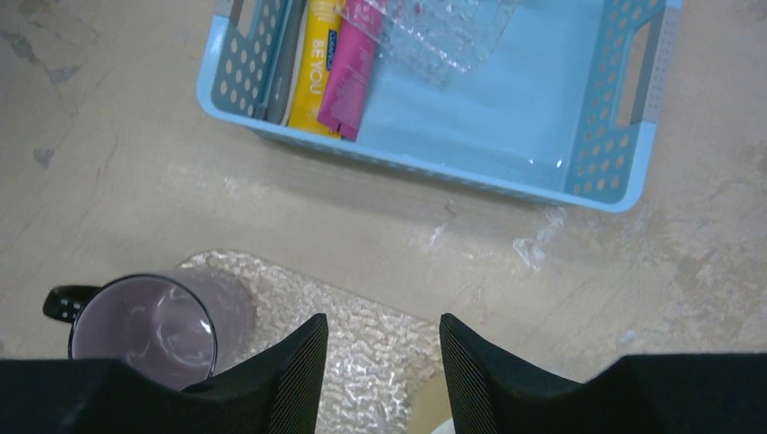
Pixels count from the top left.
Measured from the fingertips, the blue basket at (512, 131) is 246 mm away.
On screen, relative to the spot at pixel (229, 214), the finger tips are lower.
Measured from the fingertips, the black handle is 229 mm away.
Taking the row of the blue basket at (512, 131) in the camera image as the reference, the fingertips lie below it.
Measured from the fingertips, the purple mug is 251 mm away.
